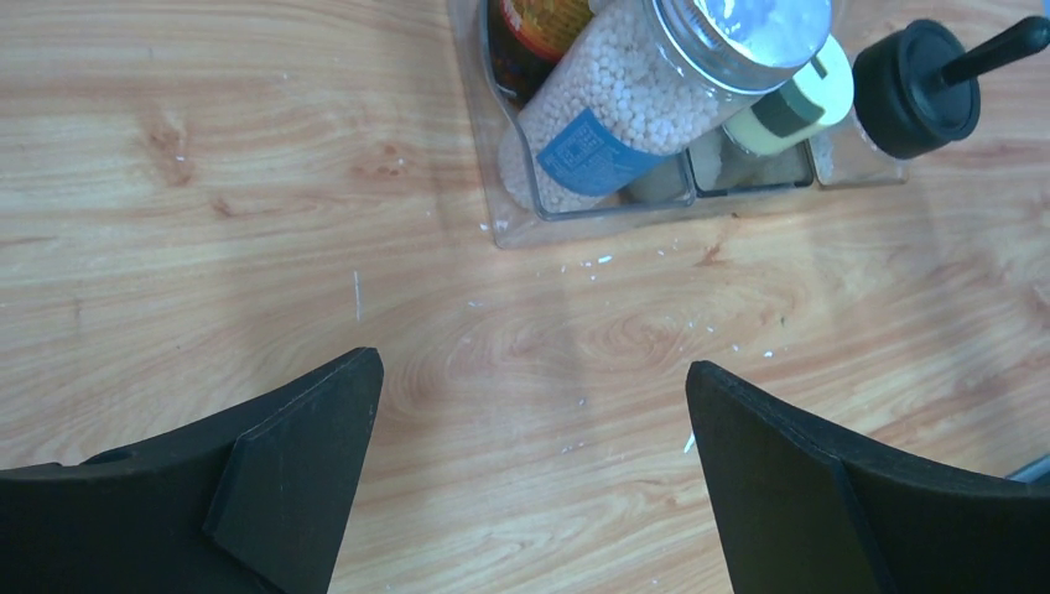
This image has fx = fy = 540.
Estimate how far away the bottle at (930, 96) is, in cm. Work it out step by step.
True span ≈ 6.0 cm
Edge pixels: (888, 36), (961, 139)
Span in the image = √((961 − 888)² + (139 − 36)²) = 126 px
Depth = focal length × true span ÷ span in the image = 540 × 6.0 ÷ 126 = 25.7 cm
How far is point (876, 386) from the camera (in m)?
0.363
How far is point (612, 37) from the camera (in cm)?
17.4
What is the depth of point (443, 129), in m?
0.271
